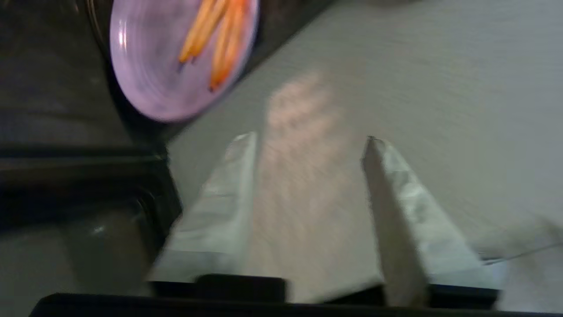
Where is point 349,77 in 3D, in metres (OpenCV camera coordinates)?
(0.066, -0.084, 0.288)

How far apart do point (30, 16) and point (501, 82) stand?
0.486 m

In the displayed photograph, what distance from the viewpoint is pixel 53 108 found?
0.972 feet

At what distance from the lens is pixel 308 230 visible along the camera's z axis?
31.2cm

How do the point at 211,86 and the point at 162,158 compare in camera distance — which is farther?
the point at 162,158

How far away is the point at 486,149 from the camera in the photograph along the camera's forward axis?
0.240 m

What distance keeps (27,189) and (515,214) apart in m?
0.430

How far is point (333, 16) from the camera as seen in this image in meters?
0.293

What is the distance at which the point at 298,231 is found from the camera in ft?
1.041

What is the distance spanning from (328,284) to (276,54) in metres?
0.260

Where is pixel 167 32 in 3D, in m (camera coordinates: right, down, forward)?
(-0.128, -0.138, 0.307)

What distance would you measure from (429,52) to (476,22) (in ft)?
0.135

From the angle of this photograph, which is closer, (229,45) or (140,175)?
(229,45)

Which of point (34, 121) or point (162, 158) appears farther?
point (162, 158)

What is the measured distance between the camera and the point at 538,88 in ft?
0.732

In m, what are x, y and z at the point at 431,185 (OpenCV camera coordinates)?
(0.135, 0.023, 0.260)

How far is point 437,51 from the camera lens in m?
0.253

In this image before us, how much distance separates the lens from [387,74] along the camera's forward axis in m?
0.273

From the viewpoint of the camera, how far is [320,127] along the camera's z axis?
0.997ft

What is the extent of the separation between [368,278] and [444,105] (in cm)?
18.2

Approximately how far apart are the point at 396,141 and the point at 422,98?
0.045 metres
